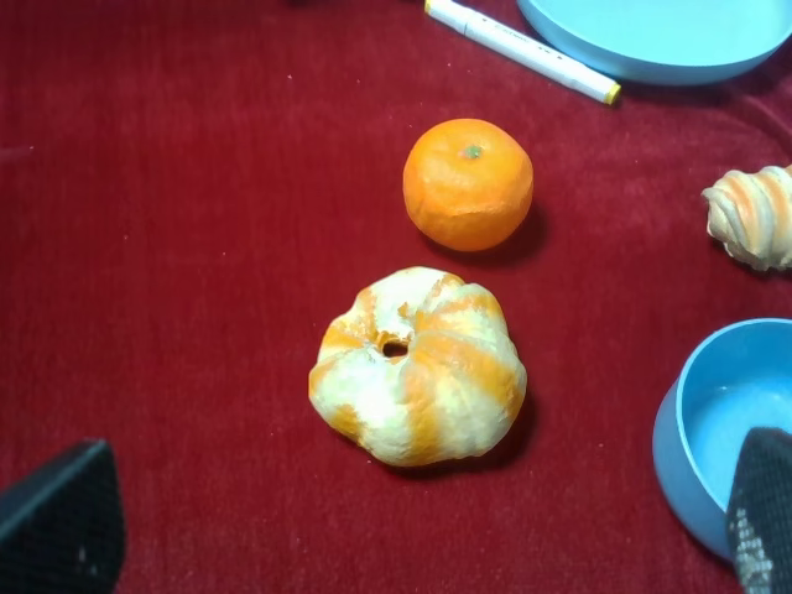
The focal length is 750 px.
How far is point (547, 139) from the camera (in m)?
0.488
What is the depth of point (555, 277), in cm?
43.2
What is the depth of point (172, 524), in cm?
35.1
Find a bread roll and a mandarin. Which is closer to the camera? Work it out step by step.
Bread roll: pixel (420, 366), depth: about 34.8 cm
Mandarin: pixel (469, 185), depth: about 39.6 cm
Depths: 34.8 < 39.6
Closer to the camera: bread roll
